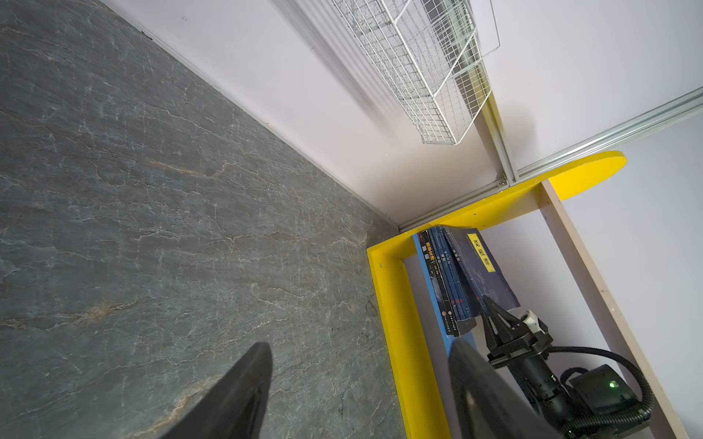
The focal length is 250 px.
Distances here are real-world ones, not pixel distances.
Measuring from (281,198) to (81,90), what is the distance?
27.4cm

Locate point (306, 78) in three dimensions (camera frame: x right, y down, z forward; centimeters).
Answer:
(-9.5, -25.0, 47.8)

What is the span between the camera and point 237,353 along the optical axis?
11.98 inches

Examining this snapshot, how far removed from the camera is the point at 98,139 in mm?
272

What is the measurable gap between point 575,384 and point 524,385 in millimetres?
68

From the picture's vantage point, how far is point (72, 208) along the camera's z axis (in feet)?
0.77

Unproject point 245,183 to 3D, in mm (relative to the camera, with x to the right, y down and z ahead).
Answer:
(-185, -52, 413)

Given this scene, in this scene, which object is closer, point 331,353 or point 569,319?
point 331,353

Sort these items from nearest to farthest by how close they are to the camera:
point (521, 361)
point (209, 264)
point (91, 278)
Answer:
point (91, 278)
point (209, 264)
point (521, 361)

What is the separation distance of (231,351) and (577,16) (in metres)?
0.72

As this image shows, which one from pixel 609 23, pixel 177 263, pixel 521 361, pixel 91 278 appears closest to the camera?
pixel 91 278

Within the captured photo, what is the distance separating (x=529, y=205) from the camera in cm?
57.5

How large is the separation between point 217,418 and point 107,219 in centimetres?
29.0

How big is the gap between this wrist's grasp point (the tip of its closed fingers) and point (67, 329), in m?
0.27

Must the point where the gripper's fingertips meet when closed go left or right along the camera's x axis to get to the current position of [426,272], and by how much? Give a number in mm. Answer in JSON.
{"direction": "right", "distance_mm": 155}

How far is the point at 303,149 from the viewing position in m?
0.59

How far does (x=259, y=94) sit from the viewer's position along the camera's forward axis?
0.48 meters

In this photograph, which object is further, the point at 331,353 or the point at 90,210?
the point at 331,353

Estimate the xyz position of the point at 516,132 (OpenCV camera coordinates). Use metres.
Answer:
(0.400, -0.196, 0.616)

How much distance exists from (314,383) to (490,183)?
0.73 metres

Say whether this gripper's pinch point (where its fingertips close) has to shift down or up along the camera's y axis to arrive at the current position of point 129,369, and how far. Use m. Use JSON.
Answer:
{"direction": "down", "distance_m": 0.080}

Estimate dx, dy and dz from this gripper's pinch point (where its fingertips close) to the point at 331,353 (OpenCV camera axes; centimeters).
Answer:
(-4.1, 16.9, 32.9)

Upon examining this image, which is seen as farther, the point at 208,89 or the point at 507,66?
the point at 507,66

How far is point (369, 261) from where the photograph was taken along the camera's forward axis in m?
0.64

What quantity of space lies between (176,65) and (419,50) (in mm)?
413

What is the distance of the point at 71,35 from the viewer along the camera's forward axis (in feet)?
0.94

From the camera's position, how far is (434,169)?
72.0 centimetres
